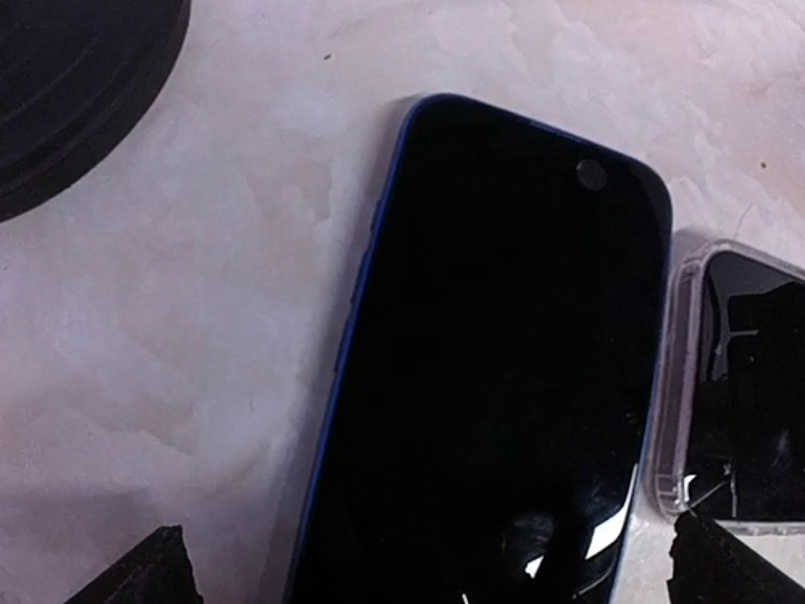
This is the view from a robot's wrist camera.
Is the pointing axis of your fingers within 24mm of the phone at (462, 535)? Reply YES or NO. YES
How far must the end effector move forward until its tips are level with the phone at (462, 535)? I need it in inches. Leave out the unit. 0.5
